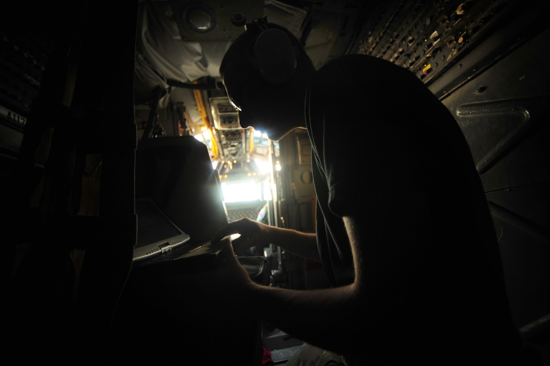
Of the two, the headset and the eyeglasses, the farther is the eyeglasses.
